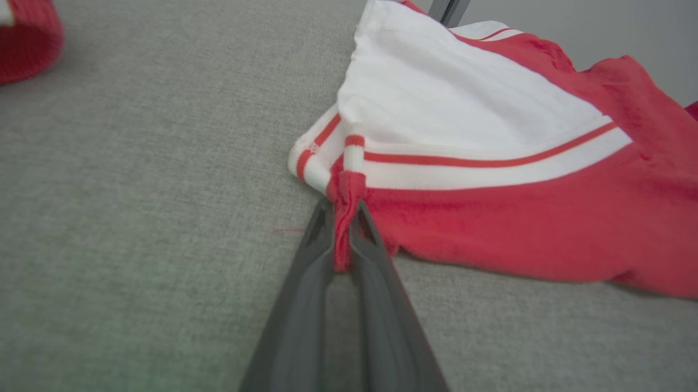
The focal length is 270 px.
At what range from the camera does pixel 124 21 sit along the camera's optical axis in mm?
152

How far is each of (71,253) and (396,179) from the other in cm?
10.9

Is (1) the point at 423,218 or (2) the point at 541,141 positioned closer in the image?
(1) the point at 423,218

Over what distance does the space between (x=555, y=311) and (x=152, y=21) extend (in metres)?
0.25

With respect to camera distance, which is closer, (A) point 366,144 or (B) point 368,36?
(A) point 366,144

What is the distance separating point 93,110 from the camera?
10.6 centimetres

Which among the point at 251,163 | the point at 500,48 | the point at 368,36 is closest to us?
the point at 251,163

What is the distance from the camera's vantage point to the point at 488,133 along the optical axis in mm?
135

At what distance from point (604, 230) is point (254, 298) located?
0.491 ft

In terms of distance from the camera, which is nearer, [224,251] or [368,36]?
[224,251]

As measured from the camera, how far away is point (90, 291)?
2.84 inches

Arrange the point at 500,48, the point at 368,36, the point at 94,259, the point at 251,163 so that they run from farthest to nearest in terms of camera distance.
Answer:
the point at 500,48 → the point at 368,36 → the point at 251,163 → the point at 94,259

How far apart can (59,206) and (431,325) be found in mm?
127

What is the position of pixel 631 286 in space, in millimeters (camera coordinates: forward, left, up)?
(111, -123, -44)

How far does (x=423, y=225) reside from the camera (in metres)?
0.10

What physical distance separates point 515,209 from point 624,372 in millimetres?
68

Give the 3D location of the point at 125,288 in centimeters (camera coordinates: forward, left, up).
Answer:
(7.4, 6.4, -3.0)

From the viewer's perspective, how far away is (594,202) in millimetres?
125

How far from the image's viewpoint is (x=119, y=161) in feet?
0.31

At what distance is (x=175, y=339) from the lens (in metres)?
0.07

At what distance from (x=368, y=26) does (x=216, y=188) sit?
0.438 ft

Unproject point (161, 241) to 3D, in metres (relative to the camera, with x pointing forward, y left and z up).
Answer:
(0.084, 0.060, -0.018)

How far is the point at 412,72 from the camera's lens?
0.499 ft
